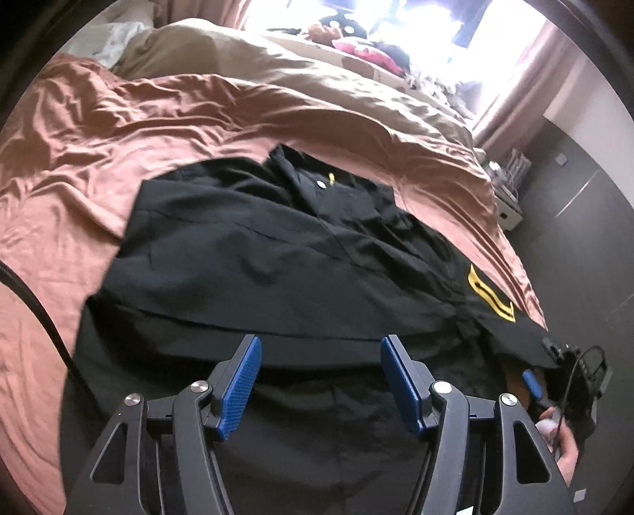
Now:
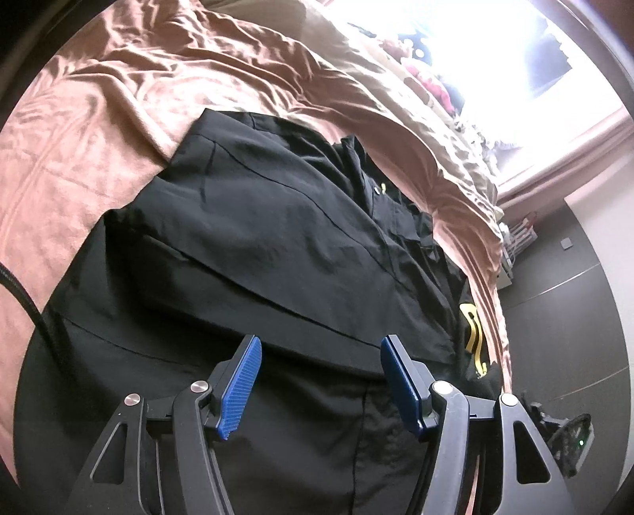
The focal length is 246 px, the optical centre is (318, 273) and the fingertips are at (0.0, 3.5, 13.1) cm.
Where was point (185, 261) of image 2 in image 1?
[143, 315]
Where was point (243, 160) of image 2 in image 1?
[177, 214]
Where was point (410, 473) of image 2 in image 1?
[408, 458]
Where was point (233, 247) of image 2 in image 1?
[177, 292]
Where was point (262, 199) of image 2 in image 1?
[195, 242]
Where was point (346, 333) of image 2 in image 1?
[298, 334]
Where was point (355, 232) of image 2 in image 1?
[295, 236]
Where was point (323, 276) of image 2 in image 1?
[265, 289]
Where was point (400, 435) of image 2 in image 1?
[389, 421]
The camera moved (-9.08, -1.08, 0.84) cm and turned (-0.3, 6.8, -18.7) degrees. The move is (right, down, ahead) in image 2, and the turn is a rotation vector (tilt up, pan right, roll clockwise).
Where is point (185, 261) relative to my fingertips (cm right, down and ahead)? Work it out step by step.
Match in image 1: (143, 315)
Lens distortion: too large to triangulate
Depth: about 15.1 cm
Right of the camera: about -9.1 cm
Down from the camera: about -0.8 cm
Offset = (right, down, depth) - fingertips = (-9.1, -0.8, 15.1) - (0.0, 3.5, 13.1) = (-9.1, -4.3, 2.0) cm
Would the fingertips close on that exact spot? no
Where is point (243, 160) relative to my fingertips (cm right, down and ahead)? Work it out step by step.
Match in image 1: (177, 214)
Lens distortion: too large to triangulate
Depth: about 22.5 cm
Right of the camera: about -7.7 cm
Down from the camera: about -11.6 cm
Offset = (right, down, depth) - fingertips = (-7.7, -11.6, 22.5) - (0.0, 3.5, 13.1) = (-7.7, -15.1, 9.4) cm
Would the fingertips close on that exact spot? no
